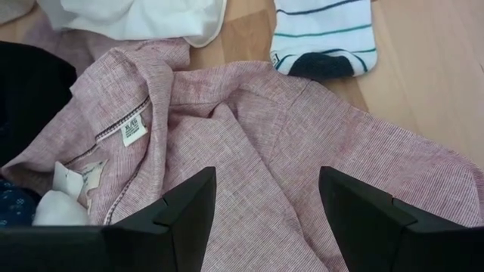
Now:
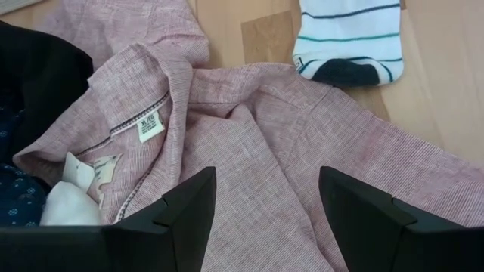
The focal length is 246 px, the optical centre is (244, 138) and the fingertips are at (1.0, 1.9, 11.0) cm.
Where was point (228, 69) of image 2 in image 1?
[206, 69]
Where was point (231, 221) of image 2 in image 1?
[217, 217]
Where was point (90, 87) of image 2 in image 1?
[73, 95]
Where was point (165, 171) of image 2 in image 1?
[150, 172]
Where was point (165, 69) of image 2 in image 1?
[144, 72]
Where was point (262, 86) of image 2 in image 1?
[242, 84]
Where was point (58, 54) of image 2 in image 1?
[42, 65]
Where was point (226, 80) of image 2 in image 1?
[205, 80]
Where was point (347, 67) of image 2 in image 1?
[321, 61]
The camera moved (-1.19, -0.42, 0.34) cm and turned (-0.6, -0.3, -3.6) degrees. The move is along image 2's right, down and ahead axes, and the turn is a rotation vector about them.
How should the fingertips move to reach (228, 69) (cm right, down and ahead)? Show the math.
Same point in image 1: (206, 69)
Lens distortion: small
With the camera's turn undone = (206, 69) rotated by (0.6, 0.3, 3.6) degrees = (212, 64)
Disparity in x = 212 - 228 = -16 px
Pixels from centre = 212 - 244 = -32 px
Depth = (focal length * move right - pixels from centre * move ahead) / disparity = (246 * (-1.19) - (-32) * 0.34) / (-16) = (-292.74 - (-10.88)) / (-16) = -281.86 / (-16) = 17.6 cm
Right of the camera = (x - centre x) * depth / focal length = (228 - 244) * 17.6 / 246 = -1.1 cm
Down from the camera = (y - centre y) * depth / focal length = (69 - 138) * 17.6 / 246 = -4.9 cm
Offset = (right, down, depth) - fingertips = (-1.1, -4.9, 17.6) - (1.0, 1.9, 11.0) = (-2.1, -6.8, 6.6) cm
Would closing now pinch that exact spot? no
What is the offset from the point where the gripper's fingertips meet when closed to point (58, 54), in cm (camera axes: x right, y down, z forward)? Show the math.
Same point in image 1: (42, 65)
Lens distortion: small
With the camera's turn undone = (42, 65) rotated by (0.6, 0.3, 3.6) degrees = (49, 50)
Disparity in x = 49 - 58 = -9 px, too small to triangulate
Estimated depth ≈ 20.0 cm
Right of the camera ≈ -15.3 cm
Down from the camera ≈ -7.0 cm
Offset = (right, down, depth) - fingertips = (-15.3, -7.0, 20.0) - (1.0, 1.9, 11.0) = (-16.3, -8.9, 9.0) cm
Would closing now pinch that exact spot? no
